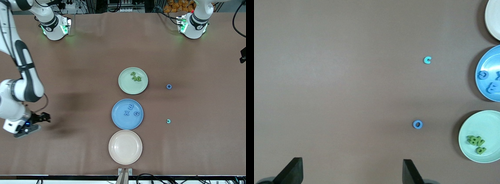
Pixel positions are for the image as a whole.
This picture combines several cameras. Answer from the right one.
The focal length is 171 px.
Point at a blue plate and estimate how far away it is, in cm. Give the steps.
Pixel: (489, 61)
Endpoints: (488, 50), (488, 99)
Size in pixels = 99 − 50 = 49 px
Physical size ≈ 16.7 cm
Depth = focal length × physical size / size in pixels = 171 × 16.7 / 49 = 58.3 cm
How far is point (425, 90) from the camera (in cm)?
61.6
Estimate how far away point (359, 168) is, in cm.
66.3
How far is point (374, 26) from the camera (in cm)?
59.0
